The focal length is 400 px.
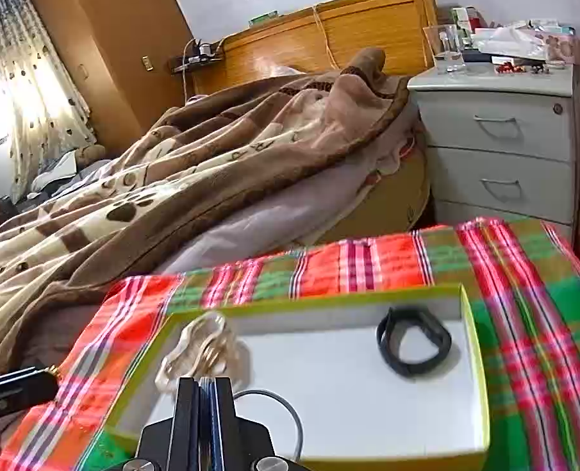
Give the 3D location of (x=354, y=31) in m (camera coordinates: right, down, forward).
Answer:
(0.267, -0.733, 1.283)

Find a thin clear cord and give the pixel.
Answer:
(291, 411)

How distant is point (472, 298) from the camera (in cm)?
32.8

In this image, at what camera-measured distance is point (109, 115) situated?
210.8 centimetres

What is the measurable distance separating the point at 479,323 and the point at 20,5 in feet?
9.65

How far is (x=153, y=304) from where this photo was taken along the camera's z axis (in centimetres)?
44.9

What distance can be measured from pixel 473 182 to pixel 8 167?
2.55m

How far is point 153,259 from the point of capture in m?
0.63

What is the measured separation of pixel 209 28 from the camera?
76.22 inches

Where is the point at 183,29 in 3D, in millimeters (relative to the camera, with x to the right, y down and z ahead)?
(-539, -1217, 2012)

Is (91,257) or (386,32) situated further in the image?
(386,32)

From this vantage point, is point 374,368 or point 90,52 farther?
point 90,52

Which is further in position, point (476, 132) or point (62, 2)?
point (62, 2)

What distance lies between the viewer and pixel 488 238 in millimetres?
395

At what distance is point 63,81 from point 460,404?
108.52 inches

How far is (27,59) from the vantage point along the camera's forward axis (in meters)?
2.00

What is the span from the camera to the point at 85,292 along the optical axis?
558 millimetres

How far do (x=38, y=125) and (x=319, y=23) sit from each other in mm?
1920
